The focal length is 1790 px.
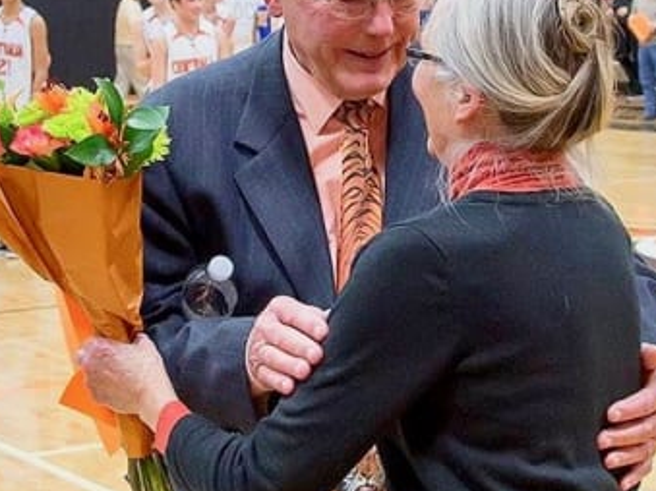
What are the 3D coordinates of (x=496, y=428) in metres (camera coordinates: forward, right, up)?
(2.06, 0.19, -0.21)

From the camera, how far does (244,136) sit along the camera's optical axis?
2520mm

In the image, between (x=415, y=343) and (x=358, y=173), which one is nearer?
(x=415, y=343)

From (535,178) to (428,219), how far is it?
14 centimetres

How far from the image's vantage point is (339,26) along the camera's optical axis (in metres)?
2.50

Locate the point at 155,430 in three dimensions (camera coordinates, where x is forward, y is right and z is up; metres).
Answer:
(2.29, -0.22, -0.24)

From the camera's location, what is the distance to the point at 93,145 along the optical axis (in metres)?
2.28

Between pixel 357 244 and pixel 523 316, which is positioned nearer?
pixel 523 316

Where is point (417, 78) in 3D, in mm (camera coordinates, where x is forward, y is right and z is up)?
(2141, 106, 199)

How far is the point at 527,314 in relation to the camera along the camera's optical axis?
2031 millimetres

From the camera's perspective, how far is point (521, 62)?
6.73ft

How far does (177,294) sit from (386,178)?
0.35 metres

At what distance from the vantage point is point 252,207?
2.46 meters

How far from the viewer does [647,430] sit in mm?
2161

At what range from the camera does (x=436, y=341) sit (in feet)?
6.64

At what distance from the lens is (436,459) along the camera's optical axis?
2.09 meters

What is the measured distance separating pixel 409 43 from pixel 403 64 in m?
0.05

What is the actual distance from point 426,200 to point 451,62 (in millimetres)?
484

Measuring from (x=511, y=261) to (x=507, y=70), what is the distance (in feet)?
0.72

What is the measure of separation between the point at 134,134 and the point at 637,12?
1820cm

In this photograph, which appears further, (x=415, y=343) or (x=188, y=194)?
(x=188, y=194)
